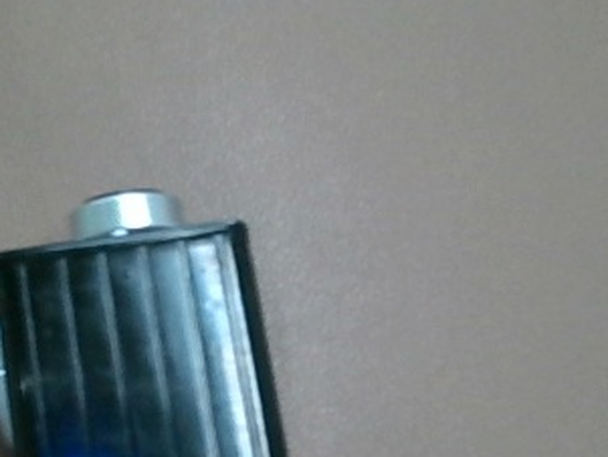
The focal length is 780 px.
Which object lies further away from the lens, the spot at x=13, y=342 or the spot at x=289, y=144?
spot at x=289, y=144
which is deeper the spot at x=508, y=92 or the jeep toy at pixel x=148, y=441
spot at x=508, y=92
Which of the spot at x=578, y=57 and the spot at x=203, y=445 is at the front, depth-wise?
spot at x=203, y=445
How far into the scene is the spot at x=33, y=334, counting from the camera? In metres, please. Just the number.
0.122
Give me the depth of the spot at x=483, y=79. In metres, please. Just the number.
0.221
